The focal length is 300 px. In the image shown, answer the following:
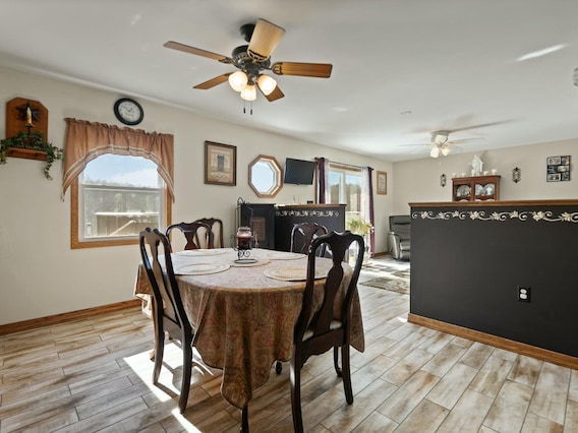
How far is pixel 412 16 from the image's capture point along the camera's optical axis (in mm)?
1999

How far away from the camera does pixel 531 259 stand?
2.34m

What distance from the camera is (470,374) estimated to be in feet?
6.71

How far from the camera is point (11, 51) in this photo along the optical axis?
259 centimetres

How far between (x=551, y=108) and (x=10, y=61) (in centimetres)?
596

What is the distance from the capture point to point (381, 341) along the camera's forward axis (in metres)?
2.61

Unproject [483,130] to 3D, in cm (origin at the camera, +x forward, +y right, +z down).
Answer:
(479, 324, -142)

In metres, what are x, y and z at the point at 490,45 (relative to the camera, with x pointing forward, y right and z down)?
(2.32, 1.63, -1.38)

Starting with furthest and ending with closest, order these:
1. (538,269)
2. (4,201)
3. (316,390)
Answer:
(4,201) > (538,269) > (316,390)

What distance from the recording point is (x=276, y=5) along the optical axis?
6.26 feet

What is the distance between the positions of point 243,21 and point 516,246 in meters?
2.76

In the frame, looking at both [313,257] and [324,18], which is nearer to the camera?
[313,257]

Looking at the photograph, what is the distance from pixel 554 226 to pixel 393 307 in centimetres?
180

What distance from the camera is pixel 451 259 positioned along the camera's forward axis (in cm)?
279

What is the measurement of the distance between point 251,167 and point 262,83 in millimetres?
2538

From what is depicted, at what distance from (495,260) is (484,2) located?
196 cm

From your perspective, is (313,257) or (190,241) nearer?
(313,257)

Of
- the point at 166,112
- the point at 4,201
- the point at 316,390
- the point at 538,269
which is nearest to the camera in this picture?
the point at 316,390

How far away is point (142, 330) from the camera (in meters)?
2.91

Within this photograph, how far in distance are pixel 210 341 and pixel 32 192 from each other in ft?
9.09

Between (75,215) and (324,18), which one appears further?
(75,215)

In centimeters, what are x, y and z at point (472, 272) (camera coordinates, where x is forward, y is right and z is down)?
(265, 168, 52)

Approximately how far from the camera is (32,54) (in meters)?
2.64
